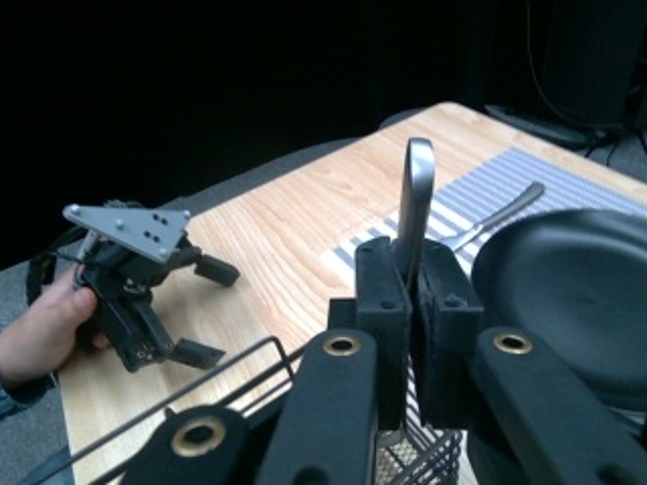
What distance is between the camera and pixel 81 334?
0.415 m

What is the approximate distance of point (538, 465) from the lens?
0.050 metres

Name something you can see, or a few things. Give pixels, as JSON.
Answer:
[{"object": "handle", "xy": [415, 209]}]

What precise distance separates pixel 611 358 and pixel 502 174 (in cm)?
25.9

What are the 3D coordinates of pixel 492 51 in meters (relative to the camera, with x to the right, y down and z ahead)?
(0.606, -0.687, 1.522)

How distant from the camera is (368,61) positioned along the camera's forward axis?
1.356 meters

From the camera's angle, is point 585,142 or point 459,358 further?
point 585,142

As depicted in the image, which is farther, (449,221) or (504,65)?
(504,65)

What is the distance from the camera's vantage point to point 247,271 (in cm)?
46.3

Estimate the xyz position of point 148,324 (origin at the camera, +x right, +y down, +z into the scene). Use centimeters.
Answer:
(-13.5, 6.4, 35.5)

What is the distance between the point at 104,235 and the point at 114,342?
85 millimetres

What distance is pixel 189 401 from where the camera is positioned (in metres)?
0.365

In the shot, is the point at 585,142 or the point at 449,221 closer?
the point at 449,221

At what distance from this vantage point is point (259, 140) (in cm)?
126.4

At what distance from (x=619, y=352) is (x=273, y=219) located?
0.366 meters

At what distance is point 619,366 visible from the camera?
0.304 meters

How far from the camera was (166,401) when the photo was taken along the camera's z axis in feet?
1.175

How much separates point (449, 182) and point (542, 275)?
0.176m
